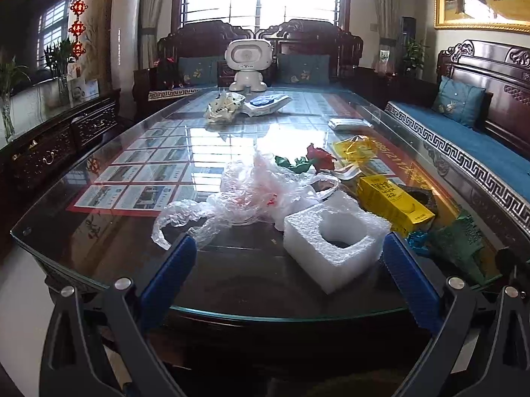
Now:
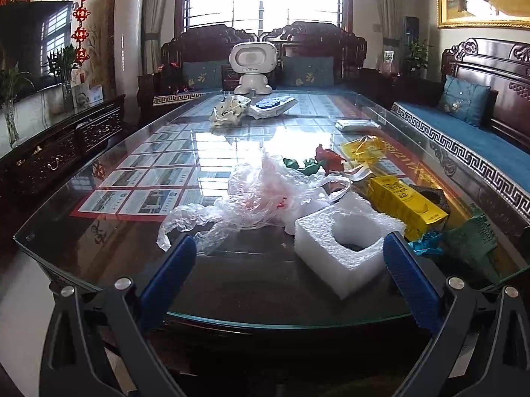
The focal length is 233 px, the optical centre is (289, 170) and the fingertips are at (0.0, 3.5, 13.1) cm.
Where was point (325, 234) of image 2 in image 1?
[313, 231]
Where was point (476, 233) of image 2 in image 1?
[463, 234]
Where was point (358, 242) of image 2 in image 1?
[345, 239]
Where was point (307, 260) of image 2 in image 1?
[296, 257]
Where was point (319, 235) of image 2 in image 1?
[307, 232]
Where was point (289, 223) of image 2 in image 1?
[279, 220]
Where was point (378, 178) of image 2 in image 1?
[367, 178]
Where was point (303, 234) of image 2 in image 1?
[291, 231]
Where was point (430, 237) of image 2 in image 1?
[416, 236]
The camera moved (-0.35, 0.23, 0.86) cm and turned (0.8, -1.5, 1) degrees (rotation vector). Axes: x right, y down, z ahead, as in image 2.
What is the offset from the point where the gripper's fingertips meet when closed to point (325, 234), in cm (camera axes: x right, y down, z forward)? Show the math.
Same point in image 1: (313, 231)
Lens distortion: small
Corrected for the turn = (313, 231) rotated by (-0.8, 1.5, -1) degrees = (320, 234)
Parallax in x = 320 − 325 = -5 px, too small to triangulate
Depth ≈ 20.9 cm
Right of the camera ≈ 3.4 cm
Down from the camera ≈ 6.0 cm
From the fingertips = (right, down, depth) − fingertips = (3.4, 6.0, 20.9) − (0.0, 3.5, 13.1) = (3.4, 2.5, 7.8) cm
Would the fingertips close on that exact spot? no
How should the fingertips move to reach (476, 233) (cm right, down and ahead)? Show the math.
Same point in image 1: (463, 234)
Lens distortion: too large to triangulate
Depth ≈ 19.8 cm
Right of the camera ≈ 21.8 cm
Down from the camera ≈ 7.5 cm
From the fingertips = (right, down, depth) − fingertips = (21.8, 7.5, 19.8) − (0.0, 3.5, 13.1) = (21.8, 4.0, 6.7) cm
Would the fingertips close on that exact spot? no
